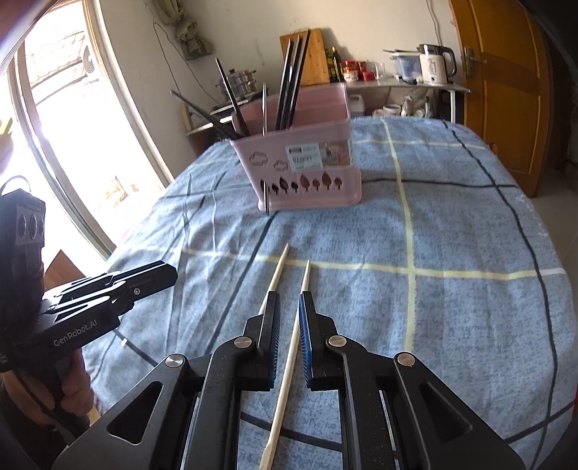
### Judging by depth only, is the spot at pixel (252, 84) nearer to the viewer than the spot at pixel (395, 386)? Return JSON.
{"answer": false}

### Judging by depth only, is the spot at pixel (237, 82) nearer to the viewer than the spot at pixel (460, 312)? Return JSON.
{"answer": false}

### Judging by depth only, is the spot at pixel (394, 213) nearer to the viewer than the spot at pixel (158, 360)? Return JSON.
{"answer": false}

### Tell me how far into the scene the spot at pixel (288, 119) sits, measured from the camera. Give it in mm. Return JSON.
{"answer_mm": 211}

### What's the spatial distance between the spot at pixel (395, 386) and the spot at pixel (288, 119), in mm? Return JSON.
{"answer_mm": 239}

